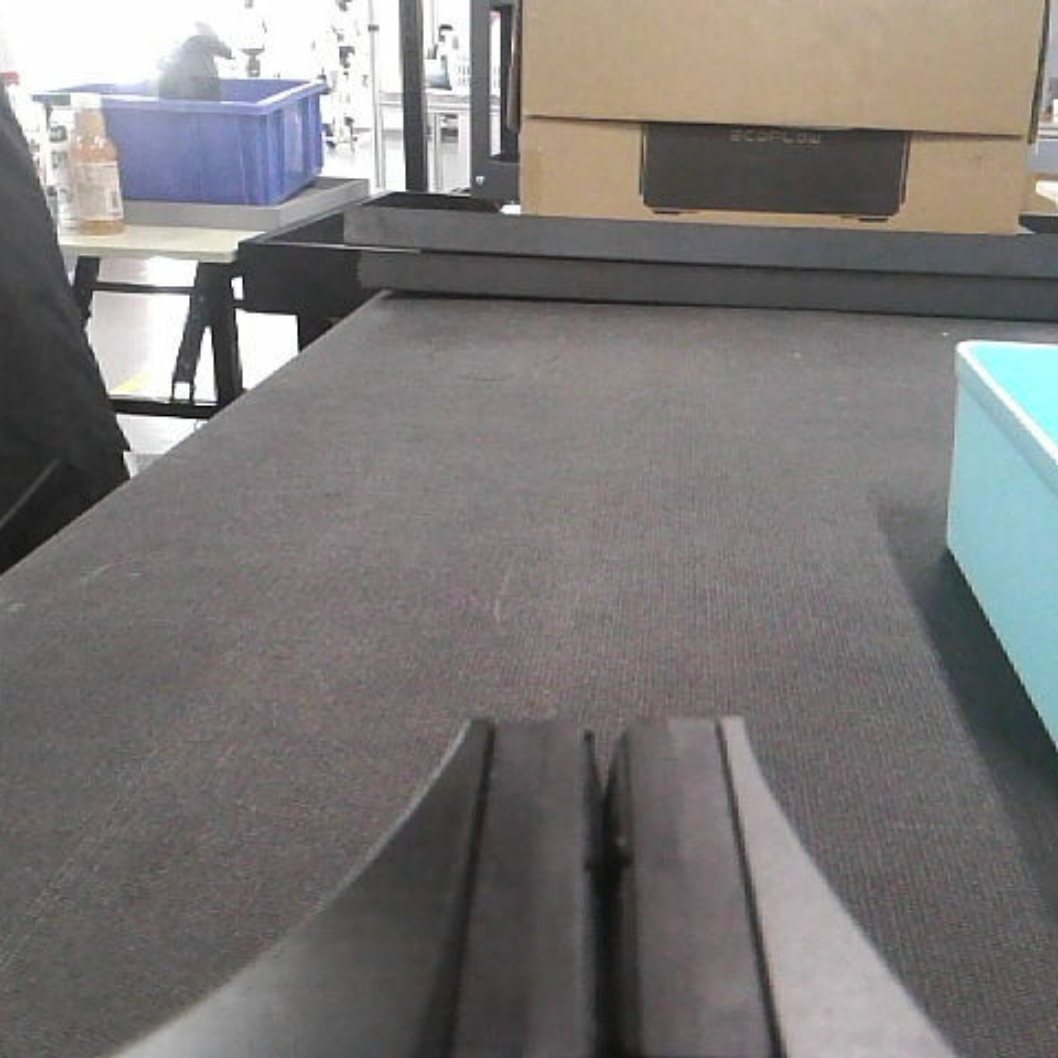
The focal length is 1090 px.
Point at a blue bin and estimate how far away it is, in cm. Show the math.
Location: (243, 148)
Edge pixels: (181, 100), (181, 201)
Size in pixels = 201 - 100 = 101 px
Physical size ~ 13.9 cm
Distance from the camera = focal length * physical size / size in pixels = 1090 * 13.9 / 101 = 150.0 cm
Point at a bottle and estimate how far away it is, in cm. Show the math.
Location: (91, 148)
Edge pixels: (87, 96), (100, 232)
Size in pixels = sqrt((100 - 87)**2 + (232 - 96)**2) = 137 px
Physical size ~ 17.9 cm
Distance from the camera = focal length * physical size / size in pixels = 1090 * 17.9 / 137 = 142.4 cm
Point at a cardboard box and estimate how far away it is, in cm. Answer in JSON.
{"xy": [580, 166], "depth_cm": 101.1}
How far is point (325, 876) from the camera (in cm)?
31.7
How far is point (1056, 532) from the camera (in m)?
0.377
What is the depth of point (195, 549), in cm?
52.5
